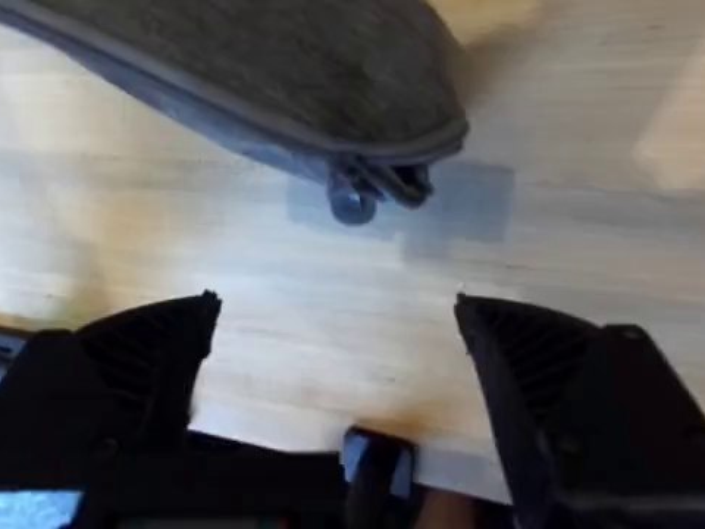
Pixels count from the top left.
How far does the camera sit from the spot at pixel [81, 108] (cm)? 29.4 centimetres
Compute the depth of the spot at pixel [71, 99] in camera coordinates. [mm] 293 millimetres
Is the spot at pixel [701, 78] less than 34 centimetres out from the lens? yes
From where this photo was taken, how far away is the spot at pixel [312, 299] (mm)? 318 millimetres
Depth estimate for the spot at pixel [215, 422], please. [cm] 41.1 centimetres
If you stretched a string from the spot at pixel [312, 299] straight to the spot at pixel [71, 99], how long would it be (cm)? 17.7 centimetres
